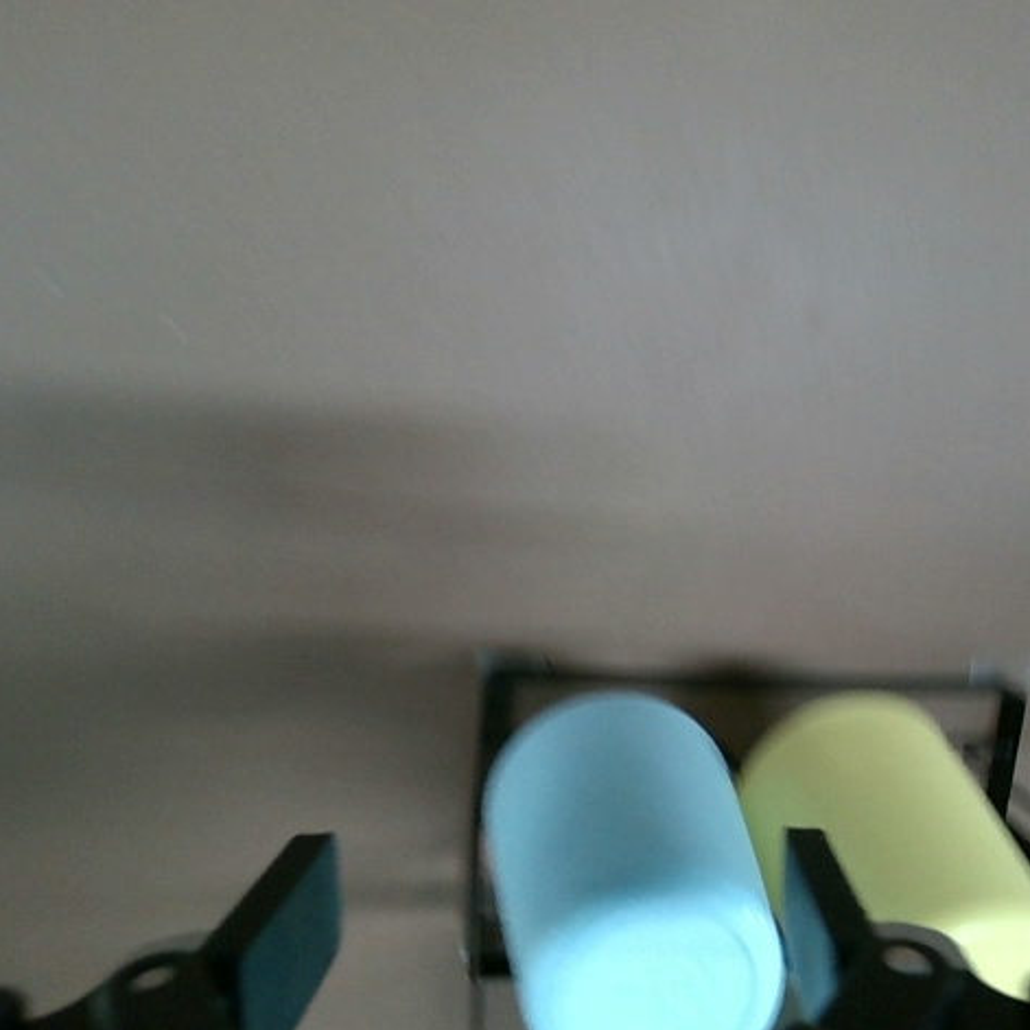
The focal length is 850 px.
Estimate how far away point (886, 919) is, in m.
0.21
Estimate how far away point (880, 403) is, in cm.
33.7
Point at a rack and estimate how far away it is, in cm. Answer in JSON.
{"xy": [753, 698], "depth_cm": 35.5}
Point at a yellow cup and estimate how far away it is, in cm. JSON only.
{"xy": [895, 812], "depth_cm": 23.5}
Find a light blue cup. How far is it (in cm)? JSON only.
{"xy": [622, 867], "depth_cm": 19.1}
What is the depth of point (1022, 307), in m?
0.34
